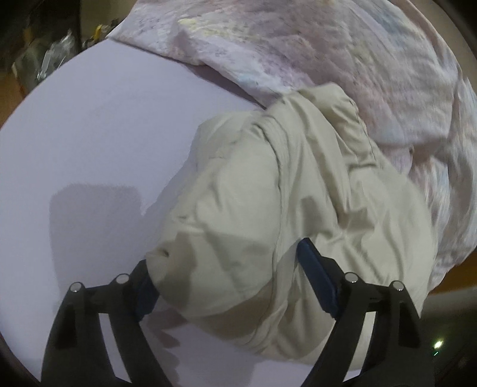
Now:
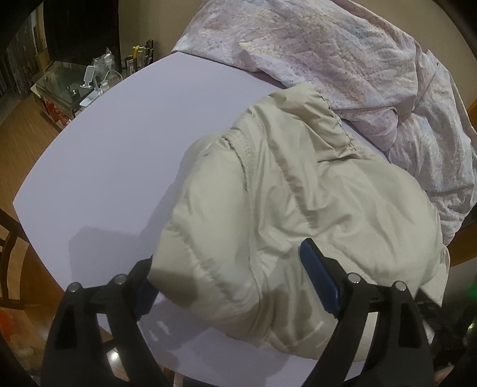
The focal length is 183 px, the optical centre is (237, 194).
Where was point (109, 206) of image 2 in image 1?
out of view
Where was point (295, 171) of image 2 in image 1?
moved
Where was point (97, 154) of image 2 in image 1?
out of view
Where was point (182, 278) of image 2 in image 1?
moved
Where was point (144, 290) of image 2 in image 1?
on the gripper
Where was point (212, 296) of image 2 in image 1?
moved
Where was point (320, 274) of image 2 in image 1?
on the gripper
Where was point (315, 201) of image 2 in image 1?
moved
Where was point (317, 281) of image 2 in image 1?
on the gripper
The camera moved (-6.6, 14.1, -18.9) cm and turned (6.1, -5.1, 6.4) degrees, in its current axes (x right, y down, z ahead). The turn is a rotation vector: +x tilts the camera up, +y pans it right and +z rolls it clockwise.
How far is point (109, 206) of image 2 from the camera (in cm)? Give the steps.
Match in image 1: out of view, so can't triangulate
Depth by eye ≈ 15.7 cm
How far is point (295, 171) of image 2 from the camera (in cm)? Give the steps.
Match in image 1: it moved, so can't triangulate
Depth by eye ≈ 15.5 cm
